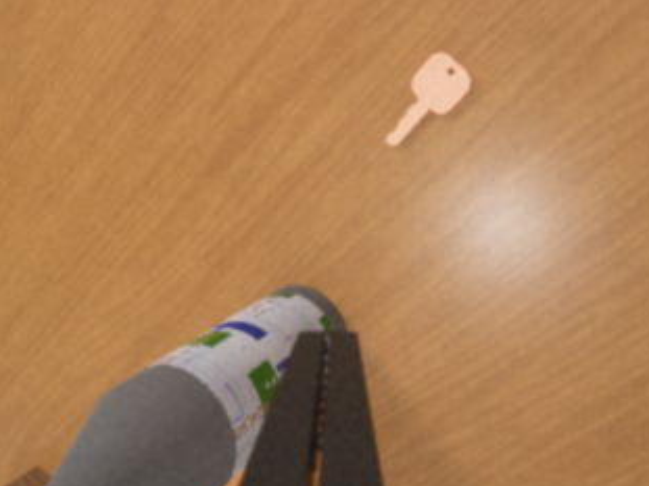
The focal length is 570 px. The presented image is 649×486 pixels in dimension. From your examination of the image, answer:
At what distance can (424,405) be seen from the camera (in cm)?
33.5

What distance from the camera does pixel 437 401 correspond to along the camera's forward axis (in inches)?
13.00

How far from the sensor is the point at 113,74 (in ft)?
1.253

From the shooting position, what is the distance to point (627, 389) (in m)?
0.281

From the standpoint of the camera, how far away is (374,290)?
0.332 metres

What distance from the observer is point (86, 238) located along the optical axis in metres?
0.428

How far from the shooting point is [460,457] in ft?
1.090

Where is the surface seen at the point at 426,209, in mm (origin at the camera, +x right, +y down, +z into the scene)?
(55, -18, 305)

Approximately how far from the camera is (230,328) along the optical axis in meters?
0.293
